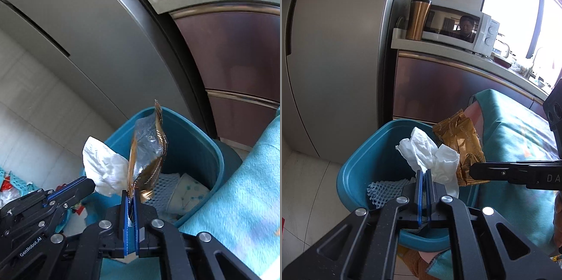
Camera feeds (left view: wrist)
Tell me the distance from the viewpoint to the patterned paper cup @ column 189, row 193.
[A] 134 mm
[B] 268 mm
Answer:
B
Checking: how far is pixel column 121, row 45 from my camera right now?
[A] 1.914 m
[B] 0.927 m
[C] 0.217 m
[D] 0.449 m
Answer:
D
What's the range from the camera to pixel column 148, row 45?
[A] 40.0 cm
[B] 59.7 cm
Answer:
A
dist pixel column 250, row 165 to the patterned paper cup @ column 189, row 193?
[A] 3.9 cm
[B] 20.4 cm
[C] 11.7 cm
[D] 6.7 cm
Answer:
B
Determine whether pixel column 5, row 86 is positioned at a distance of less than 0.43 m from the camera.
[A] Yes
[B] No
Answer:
B
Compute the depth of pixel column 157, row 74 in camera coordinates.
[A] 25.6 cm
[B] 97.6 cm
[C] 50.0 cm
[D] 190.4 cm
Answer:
C
